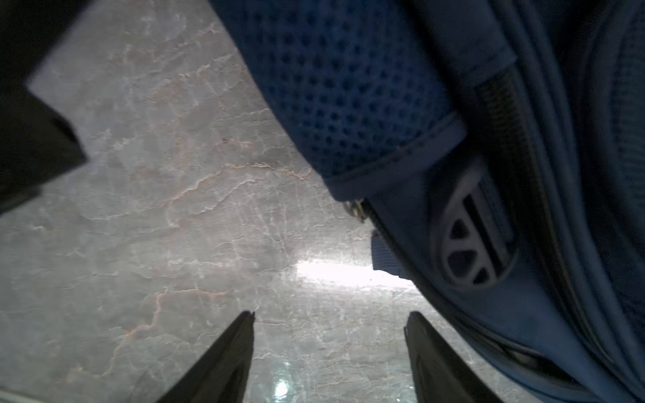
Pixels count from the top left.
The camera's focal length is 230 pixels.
Along the camera's viewing axis, point (157, 21) is 0.183 meters out.
The distance from the camera to point (60, 48) is 0.206 meters.
The range from the camera to point (197, 14) is 0.176 meters.
